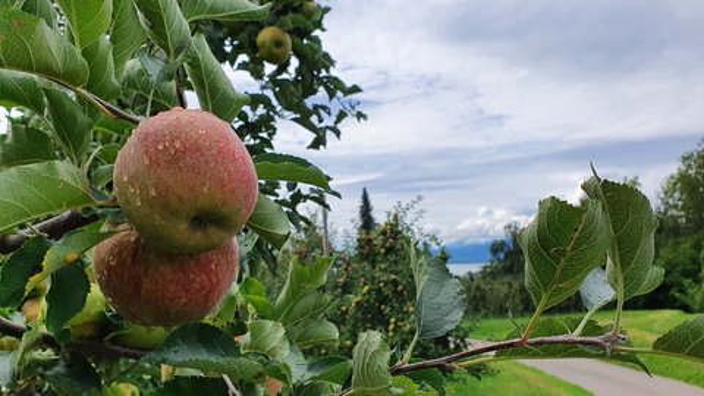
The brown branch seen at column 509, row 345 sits 46.5 cm from the camera.
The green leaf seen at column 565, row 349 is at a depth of 45.8 cm.
